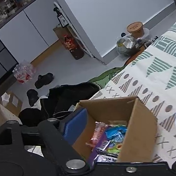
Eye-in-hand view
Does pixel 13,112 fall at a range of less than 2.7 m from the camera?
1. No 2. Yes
2
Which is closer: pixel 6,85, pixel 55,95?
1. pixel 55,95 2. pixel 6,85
1
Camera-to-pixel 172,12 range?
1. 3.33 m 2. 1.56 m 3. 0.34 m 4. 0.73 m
2
